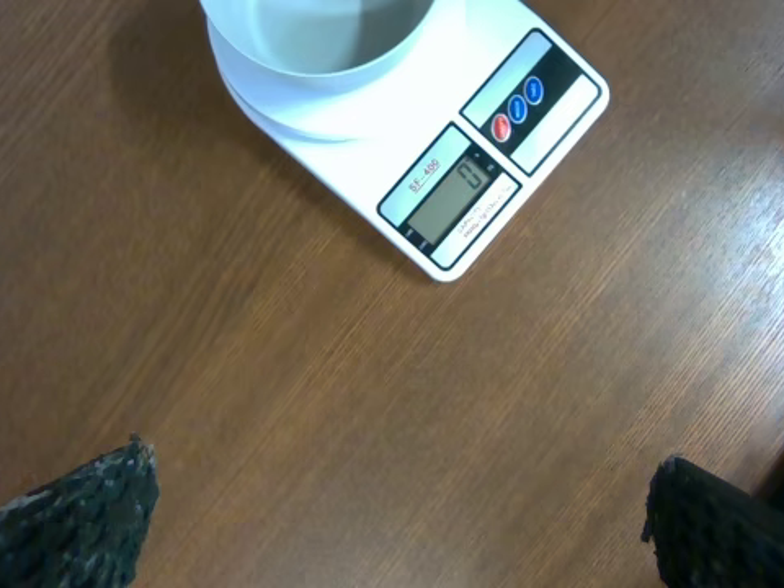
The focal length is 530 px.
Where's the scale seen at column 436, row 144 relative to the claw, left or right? The scale seen at column 436, row 144? right.
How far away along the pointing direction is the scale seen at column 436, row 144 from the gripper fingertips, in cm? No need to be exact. Something like 24 centimeters.
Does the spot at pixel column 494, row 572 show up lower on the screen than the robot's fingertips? Yes.
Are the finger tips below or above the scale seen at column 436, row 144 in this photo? In the photo, the finger tips are below the scale seen at column 436, row 144.
